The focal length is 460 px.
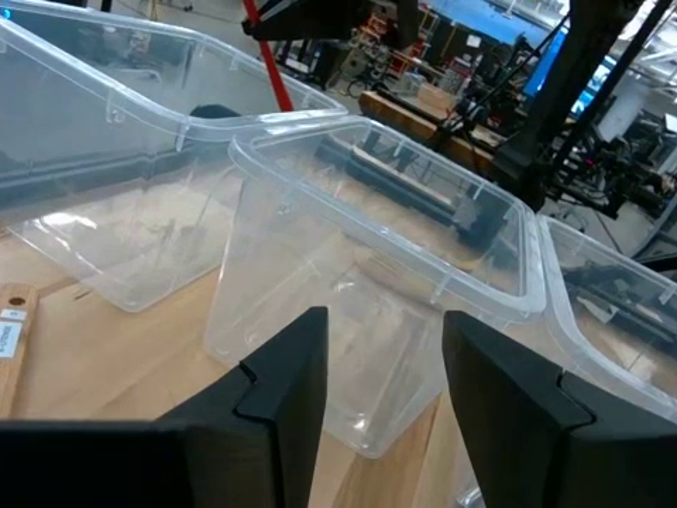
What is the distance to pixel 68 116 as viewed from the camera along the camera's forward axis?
0.27 meters

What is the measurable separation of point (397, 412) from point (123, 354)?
0.18m

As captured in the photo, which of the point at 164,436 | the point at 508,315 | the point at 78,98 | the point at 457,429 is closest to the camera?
the point at 164,436

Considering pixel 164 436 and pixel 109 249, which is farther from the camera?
pixel 109 249

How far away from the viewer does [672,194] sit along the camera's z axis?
280.9 centimetres

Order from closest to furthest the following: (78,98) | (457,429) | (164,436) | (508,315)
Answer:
1. (164,436)
2. (508,315)
3. (78,98)
4. (457,429)

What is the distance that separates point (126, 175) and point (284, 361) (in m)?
0.24

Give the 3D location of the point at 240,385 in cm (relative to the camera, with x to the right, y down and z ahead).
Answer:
(-1.5, 2.0, 6.8)

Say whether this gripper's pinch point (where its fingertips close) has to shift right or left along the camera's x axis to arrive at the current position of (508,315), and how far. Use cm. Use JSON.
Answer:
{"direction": "right", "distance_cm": 6.1}

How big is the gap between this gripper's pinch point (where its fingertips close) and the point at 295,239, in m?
0.13

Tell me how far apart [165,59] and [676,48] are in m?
5.10

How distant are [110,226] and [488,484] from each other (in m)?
0.29

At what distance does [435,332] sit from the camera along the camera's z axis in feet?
0.72

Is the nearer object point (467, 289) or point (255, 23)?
point (467, 289)

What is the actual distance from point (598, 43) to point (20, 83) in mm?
643

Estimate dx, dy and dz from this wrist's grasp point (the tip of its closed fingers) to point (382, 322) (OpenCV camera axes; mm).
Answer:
(11, 15, 125)

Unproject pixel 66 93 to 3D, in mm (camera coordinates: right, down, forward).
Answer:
(-152, -90, 257)

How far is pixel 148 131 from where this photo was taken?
24.7cm

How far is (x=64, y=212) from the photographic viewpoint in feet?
1.02

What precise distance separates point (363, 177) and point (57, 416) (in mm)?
318

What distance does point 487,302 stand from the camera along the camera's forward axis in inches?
7.66

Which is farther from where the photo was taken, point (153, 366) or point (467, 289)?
point (153, 366)

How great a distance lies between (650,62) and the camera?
13.586 ft

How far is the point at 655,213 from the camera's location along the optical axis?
2.88m

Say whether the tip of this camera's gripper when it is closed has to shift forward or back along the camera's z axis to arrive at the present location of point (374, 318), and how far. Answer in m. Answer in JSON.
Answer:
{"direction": "forward", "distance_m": 0.126}

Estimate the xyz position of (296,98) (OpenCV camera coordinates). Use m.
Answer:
(-0.042, -0.158, 0.464)

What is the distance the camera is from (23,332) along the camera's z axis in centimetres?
26.9
